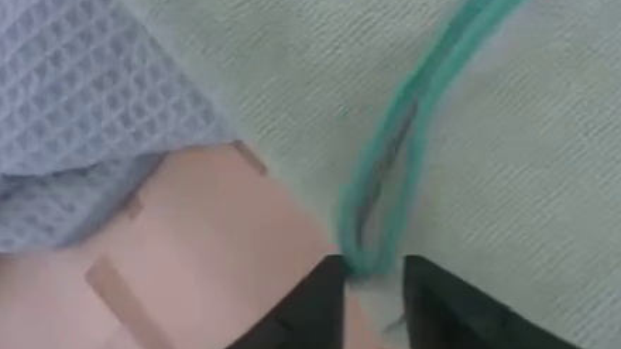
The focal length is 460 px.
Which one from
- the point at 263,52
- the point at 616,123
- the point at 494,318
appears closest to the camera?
the point at 494,318

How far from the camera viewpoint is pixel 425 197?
0.154 m

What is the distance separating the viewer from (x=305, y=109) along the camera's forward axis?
0.534 ft

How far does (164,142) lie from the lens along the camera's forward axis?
0.584 ft

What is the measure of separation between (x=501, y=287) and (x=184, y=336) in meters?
0.121

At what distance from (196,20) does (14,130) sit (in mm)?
80

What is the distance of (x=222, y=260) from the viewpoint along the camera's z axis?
176mm

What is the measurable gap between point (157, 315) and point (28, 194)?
0.072 metres

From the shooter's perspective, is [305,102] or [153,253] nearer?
[305,102]

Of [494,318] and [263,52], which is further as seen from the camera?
[263,52]

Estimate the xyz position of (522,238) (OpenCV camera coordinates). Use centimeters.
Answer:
(6.9, 2.1, 14.5)

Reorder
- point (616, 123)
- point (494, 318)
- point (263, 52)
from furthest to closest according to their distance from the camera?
point (263, 52), point (616, 123), point (494, 318)

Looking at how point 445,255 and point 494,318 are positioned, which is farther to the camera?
point 445,255

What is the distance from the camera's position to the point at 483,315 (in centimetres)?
7.2

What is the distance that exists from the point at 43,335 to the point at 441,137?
0.612 feet

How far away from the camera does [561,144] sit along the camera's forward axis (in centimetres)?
14.1

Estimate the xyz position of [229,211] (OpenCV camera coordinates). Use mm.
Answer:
(-30, 14, 174)

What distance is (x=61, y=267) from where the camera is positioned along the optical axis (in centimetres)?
19.6

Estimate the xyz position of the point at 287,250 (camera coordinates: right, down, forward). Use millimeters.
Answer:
(-8, 28, 169)

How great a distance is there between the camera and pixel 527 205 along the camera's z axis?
0.472 ft

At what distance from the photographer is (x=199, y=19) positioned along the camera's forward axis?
0.553ft

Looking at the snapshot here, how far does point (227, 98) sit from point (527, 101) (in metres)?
0.102
